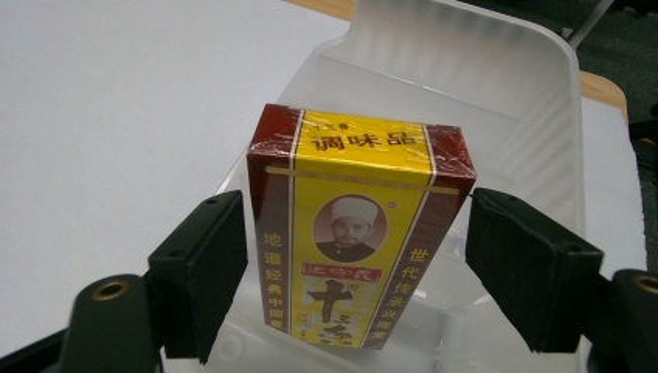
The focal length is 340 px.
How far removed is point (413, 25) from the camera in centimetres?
21.1

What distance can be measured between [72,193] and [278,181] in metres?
0.194

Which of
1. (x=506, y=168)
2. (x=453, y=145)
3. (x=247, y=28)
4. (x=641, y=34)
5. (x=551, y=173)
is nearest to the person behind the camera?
(x=453, y=145)

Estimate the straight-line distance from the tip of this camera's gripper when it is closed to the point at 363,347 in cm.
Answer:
9.1

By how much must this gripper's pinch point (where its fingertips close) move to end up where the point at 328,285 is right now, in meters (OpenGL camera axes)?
(-0.009, -0.031, -0.015)

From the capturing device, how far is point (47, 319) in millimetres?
177

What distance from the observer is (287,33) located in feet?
1.028

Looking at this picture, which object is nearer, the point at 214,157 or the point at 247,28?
the point at 214,157

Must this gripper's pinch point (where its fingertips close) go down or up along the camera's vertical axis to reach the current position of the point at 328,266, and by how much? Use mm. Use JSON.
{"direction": "down", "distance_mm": 22}

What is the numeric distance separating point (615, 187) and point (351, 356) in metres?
0.236

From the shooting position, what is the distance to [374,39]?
0.741 ft

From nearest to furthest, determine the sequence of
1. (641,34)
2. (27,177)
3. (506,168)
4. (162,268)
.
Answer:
(162,268), (506,168), (27,177), (641,34)

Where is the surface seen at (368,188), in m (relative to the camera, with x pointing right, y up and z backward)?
(0.011, -0.001, -0.092)

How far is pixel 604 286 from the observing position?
6.4 cm

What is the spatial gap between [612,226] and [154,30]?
0.398 m

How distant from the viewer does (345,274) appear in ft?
0.399

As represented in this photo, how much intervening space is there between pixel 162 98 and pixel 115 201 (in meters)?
0.091

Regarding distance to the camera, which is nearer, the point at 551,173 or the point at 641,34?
the point at 551,173

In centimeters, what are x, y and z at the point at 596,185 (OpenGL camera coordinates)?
(20.3, 0.0, -25.3)

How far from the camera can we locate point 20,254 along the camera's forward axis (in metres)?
0.192

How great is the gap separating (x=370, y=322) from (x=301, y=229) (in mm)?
67

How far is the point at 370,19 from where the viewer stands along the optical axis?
0.218m

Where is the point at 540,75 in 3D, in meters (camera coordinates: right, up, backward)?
(0.124, 0.065, -0.195)

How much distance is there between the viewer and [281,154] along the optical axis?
0.086 meters

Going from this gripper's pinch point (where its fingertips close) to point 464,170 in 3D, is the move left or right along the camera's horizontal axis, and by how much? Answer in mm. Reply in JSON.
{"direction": "right", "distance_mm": 27}

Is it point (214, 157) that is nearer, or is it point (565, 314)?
point (565, 314)

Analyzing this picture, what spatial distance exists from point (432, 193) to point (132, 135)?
22.8 centimetres
